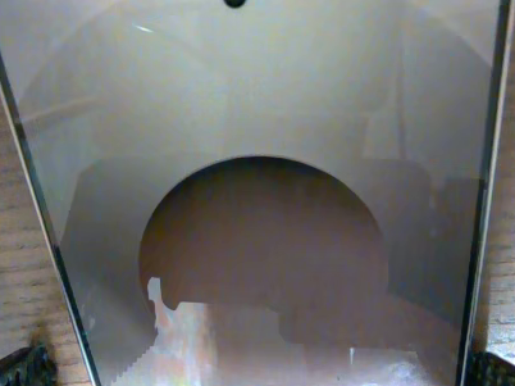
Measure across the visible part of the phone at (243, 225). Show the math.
True size ≈ 8.5 cm
Endpoints: (42, 225), (486, 225)
Size in the image = 486 − 42 = 444 px
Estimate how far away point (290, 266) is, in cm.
8.2
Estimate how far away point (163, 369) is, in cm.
9.2
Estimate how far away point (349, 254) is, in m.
0.08
